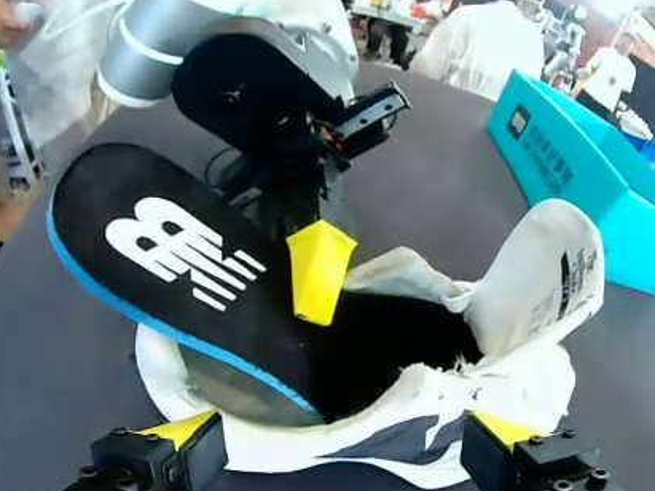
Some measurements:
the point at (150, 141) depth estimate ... 37.9 cm
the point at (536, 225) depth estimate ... 12.8 cm
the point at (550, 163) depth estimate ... 38.2 cm
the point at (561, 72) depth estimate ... 295.3 cm
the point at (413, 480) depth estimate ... 16.1 cm
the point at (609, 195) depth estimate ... 27.0 cm
